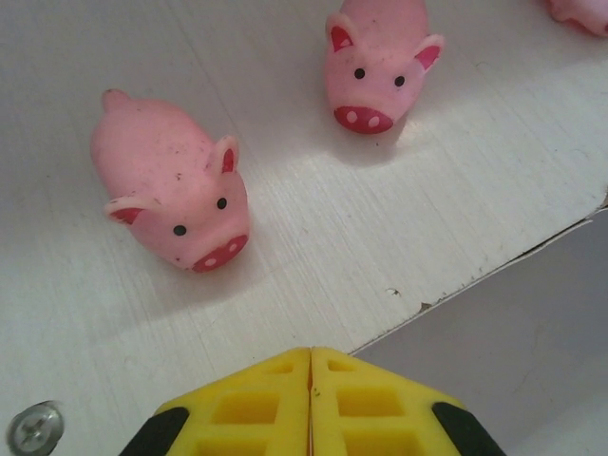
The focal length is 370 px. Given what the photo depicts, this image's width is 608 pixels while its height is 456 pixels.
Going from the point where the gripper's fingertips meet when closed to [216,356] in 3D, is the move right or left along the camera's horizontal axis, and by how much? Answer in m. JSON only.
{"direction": "left", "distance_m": 0.024}

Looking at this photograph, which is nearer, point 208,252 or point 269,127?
point 208,252

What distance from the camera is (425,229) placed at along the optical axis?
10.9 centimetres

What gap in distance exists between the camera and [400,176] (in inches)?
4.53

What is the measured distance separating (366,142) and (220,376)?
8.0cm

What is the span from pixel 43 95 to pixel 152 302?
0.079 meters

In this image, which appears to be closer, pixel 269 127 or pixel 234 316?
pixel 234 316

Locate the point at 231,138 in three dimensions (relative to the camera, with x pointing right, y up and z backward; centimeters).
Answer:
(-1.7, 2.1, -8.7)

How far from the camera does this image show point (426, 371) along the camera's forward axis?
1.395 ft

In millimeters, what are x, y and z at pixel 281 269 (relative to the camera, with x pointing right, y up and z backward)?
(-6, -11, -103)

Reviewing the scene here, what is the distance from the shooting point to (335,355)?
8.5 cm

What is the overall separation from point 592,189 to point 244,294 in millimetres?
113

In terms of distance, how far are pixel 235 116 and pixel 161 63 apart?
3.4cm

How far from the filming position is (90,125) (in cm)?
11.6

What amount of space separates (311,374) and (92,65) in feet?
0.400

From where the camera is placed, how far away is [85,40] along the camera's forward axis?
128 mm

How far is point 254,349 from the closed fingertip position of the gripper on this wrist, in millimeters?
15

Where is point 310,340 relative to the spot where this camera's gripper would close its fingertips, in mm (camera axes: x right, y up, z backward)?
(0, 6, -3)

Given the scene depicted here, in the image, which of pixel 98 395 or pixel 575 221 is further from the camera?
pixel 575 221

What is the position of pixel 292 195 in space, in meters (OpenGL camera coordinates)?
(-0.004, 0.010, -0.111)

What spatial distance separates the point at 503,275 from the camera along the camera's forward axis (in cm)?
47.1

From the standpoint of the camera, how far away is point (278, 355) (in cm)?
8.6

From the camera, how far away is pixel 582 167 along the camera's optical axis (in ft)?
0.394

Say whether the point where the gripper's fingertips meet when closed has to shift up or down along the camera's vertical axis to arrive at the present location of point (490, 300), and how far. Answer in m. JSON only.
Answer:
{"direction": "down", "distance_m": 0.055}
